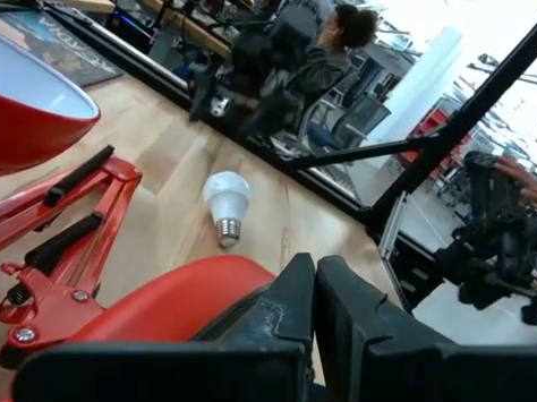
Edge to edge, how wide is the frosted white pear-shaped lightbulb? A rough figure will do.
0.05m.
